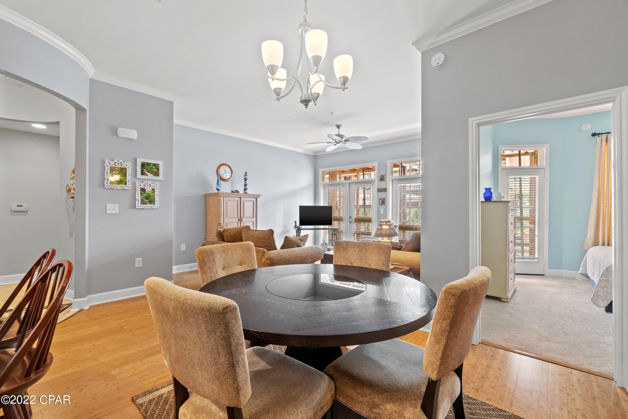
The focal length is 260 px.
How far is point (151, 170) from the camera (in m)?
3.895
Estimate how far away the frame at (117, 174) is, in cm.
362.3
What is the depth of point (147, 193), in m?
3.869
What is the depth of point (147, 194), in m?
3.869
